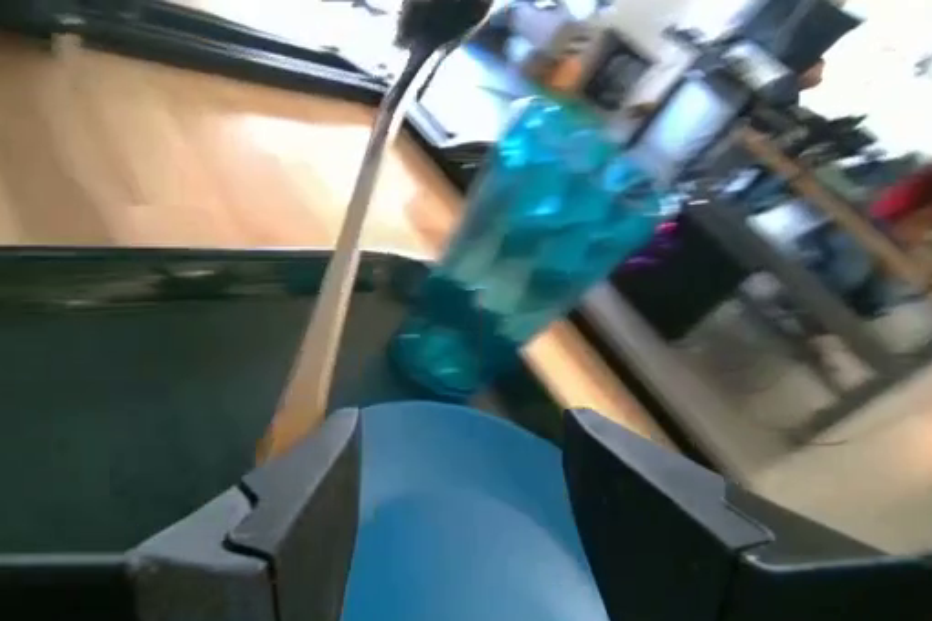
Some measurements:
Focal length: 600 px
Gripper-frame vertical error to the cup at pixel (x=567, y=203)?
0.6 inches up.
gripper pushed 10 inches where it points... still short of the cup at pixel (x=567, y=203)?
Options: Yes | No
No
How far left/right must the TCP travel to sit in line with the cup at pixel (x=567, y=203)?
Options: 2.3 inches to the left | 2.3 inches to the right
2.3 inches to the right
